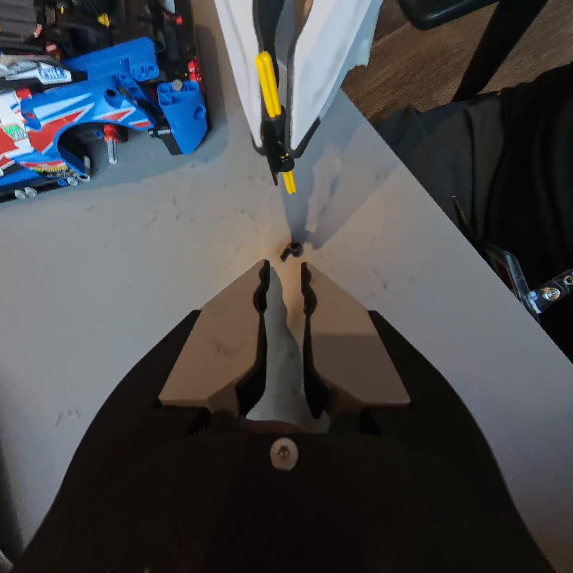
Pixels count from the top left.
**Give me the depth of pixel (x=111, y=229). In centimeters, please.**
It's roughly 17.3 cm from the lens.

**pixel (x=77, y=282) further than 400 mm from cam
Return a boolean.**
False

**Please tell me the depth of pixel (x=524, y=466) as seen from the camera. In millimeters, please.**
That's 135 mm.

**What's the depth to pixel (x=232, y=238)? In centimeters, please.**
16.6 cm from the camera.

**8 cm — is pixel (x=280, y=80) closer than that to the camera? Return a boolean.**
False

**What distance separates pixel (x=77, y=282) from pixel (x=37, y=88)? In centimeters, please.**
Estimated: 11.3 cm.

